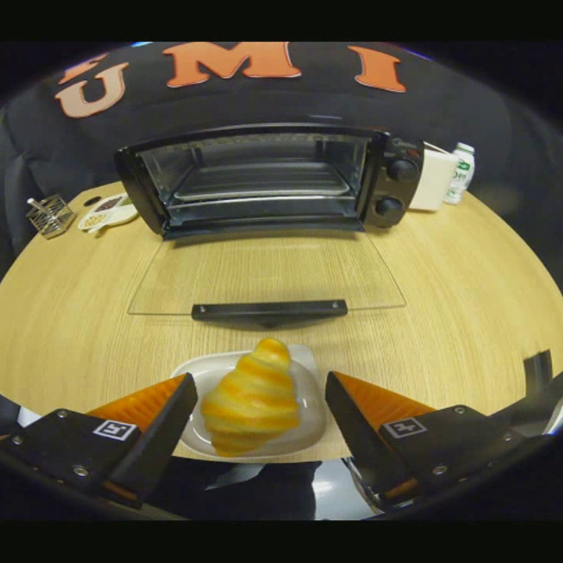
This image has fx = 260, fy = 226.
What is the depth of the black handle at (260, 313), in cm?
25.8
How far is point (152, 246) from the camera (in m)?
0.406
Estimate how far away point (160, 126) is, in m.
0.658
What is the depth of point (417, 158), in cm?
21.0
